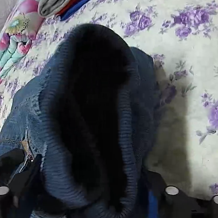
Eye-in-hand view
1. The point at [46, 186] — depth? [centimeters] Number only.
8.2
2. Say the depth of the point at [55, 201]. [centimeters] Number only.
8.2
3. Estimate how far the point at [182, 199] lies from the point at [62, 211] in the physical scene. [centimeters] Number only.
6.6
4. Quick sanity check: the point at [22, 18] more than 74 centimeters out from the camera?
no
